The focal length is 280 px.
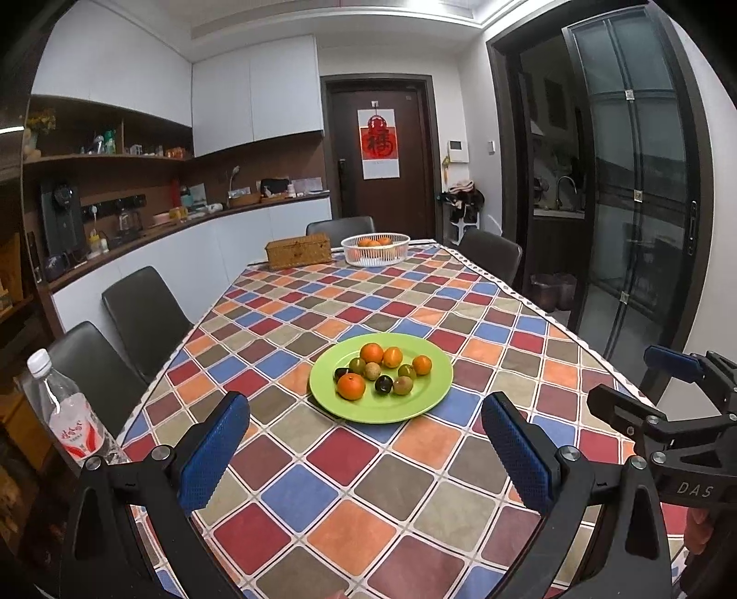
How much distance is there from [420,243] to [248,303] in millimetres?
828

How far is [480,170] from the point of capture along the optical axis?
2015 mm

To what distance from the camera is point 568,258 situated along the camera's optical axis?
2.063m

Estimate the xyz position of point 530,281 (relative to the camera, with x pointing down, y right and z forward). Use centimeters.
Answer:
(-25.9, 136.4, 204.1)

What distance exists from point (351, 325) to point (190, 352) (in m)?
0.381

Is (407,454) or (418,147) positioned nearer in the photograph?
(407,454)

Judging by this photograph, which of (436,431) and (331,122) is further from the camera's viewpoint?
(331,122)

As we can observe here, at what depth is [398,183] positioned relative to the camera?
7.863 feet

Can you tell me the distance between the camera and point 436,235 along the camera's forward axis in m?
2.477

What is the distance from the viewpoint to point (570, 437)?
276 millimetres

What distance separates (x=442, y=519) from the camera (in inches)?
8.73

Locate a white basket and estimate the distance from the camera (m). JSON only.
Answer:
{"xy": [376, 249], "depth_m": 0.983}

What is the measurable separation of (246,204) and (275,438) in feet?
6.832

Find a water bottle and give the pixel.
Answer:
[69,415]

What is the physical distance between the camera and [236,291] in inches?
35.52

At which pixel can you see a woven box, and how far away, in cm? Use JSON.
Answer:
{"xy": [298, 250], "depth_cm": 105.9}

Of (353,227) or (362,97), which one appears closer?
(353,227)

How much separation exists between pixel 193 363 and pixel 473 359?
21.96 inches

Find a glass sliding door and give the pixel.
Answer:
(645,208)

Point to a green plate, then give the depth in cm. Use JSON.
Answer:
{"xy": [415, 406], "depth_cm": 36.1}

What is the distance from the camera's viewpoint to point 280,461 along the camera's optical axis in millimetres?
306

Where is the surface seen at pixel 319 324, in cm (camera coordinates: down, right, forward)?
(2.5, -10.1, 62.9)
